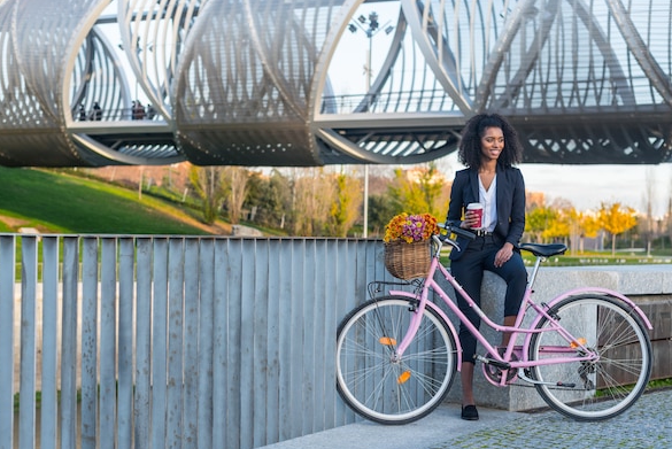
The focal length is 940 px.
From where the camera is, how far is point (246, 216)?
5502 cm

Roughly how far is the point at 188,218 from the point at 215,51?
51.8 ft

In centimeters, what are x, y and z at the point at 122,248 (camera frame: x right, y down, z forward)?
(-97, 11, 427)

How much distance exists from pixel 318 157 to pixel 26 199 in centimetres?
1725

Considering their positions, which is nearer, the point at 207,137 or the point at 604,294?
the point at 604,294

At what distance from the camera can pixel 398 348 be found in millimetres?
4918

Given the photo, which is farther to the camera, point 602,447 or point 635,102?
point 635,102

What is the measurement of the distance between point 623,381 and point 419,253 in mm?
2161

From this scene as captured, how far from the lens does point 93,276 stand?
4.16 m

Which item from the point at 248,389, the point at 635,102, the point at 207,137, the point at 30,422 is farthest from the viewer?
the point at 207,137

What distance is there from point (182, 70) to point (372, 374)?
3113 centimetres

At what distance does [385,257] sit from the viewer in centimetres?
491

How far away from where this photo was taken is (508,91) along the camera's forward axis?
3029 cm

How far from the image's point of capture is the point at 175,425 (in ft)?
14.7

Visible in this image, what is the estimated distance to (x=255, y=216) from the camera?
182 ft

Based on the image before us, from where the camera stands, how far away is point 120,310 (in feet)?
14.0

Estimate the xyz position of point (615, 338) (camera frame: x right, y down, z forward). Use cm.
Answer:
(176, 72, 595)

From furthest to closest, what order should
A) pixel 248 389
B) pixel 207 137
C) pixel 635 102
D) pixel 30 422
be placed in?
pixel 207 137, pixel 635 102, pixel 248 389, pixel 30 422

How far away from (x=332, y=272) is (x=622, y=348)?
6.62ft

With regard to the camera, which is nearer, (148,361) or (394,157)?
(148,361)

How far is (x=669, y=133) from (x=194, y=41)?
55.8 ft

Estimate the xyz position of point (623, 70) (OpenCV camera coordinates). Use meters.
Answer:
(8.81, -4.72, 28.99)

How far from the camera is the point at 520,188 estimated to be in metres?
5.25
